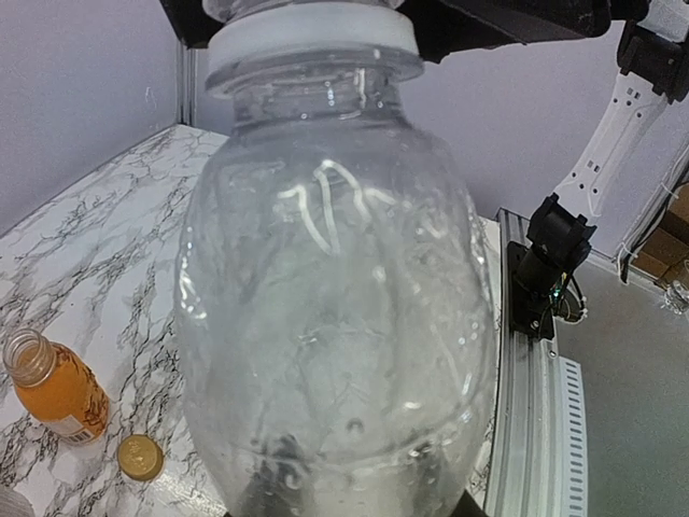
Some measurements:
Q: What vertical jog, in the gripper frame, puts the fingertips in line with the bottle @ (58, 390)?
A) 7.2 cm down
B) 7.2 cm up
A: A)
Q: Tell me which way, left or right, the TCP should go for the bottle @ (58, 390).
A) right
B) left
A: B)
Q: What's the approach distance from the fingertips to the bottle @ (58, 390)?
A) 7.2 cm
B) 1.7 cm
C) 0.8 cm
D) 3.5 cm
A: A)
